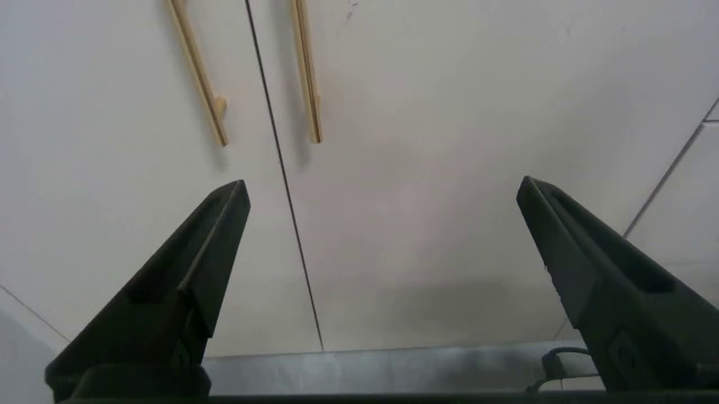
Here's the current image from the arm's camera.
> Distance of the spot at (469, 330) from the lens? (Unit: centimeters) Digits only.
62.4
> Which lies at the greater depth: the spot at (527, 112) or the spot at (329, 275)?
spot at (329, 275)
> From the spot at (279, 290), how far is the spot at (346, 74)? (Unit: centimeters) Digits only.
32.0
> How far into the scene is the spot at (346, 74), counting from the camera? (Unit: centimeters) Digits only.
29.1
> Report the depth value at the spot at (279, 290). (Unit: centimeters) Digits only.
50.0
